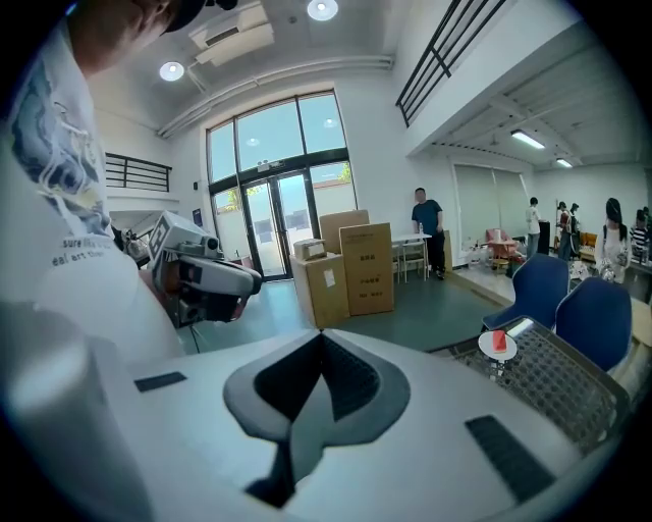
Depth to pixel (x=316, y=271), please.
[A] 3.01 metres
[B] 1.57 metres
B
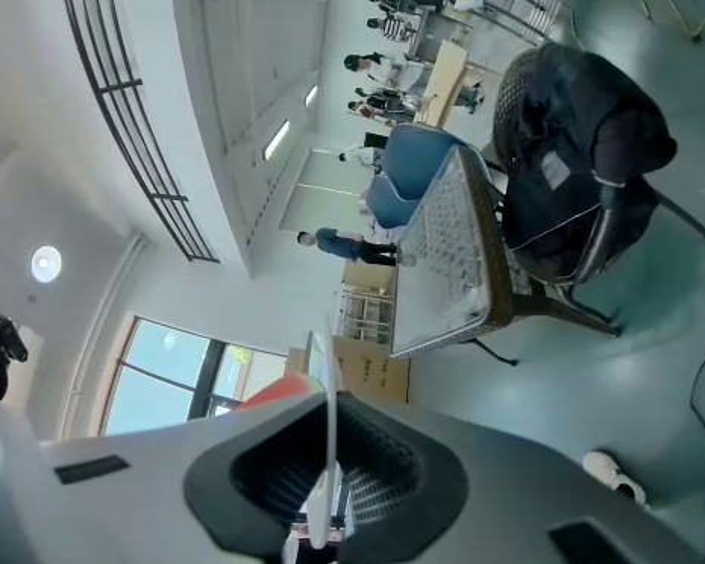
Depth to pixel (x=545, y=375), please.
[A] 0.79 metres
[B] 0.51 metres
A
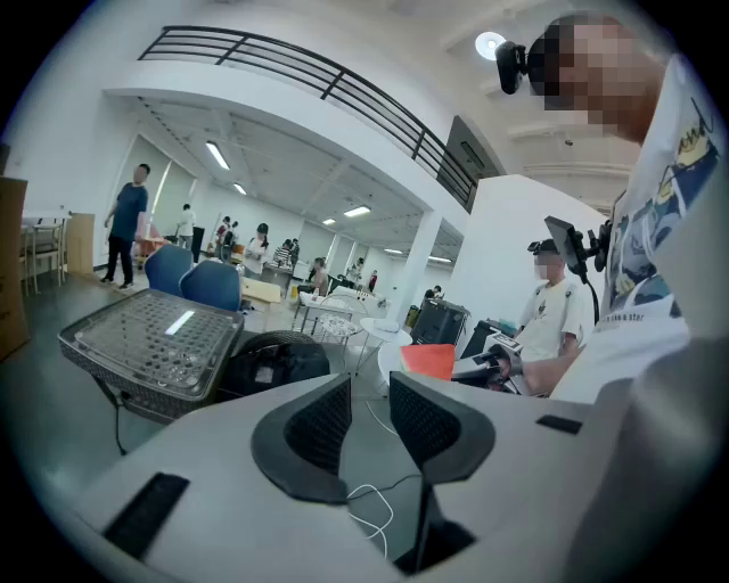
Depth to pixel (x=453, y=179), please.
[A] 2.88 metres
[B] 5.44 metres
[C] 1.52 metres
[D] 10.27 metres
A
